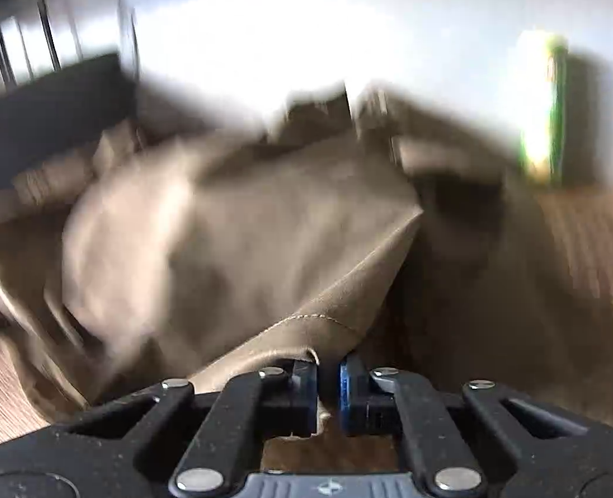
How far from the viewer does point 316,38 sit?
626 millimetres

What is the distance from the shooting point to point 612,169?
48.9cm

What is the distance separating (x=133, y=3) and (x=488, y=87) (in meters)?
0.696

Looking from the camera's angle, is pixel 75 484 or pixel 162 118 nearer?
pixel 75 484

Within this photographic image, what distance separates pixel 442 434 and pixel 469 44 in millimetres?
592

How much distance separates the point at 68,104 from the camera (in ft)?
2.412

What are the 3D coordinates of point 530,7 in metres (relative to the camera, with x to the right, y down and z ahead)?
(0.292, -0.327, 0.466)

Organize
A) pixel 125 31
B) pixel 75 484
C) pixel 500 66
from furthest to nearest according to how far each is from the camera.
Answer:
pixel 125 31 → pixel 500 66 → pixel 75 484

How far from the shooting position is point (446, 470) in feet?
0.192

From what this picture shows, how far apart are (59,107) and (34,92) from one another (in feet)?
0.209

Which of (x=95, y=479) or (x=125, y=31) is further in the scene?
(x=125, y=31)

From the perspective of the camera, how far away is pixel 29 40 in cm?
99.1

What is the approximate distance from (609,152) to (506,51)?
7.76 inches

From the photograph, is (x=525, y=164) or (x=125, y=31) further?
(x=125, y=31)

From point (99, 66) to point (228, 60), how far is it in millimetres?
305

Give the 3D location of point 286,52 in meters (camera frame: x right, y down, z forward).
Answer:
(-0.035, -0.316, 0.657)

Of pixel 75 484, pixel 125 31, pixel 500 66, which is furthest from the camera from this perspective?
pixel 125 31

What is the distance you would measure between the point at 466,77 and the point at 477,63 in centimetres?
2.5

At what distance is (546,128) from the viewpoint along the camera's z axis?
0.490 m

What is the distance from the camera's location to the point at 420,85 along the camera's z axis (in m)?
0.588

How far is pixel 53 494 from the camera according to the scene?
0.049m

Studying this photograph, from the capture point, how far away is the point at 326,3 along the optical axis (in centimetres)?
59.6

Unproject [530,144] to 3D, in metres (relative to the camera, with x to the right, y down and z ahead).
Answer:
(0.292, -0.141, 0.515)
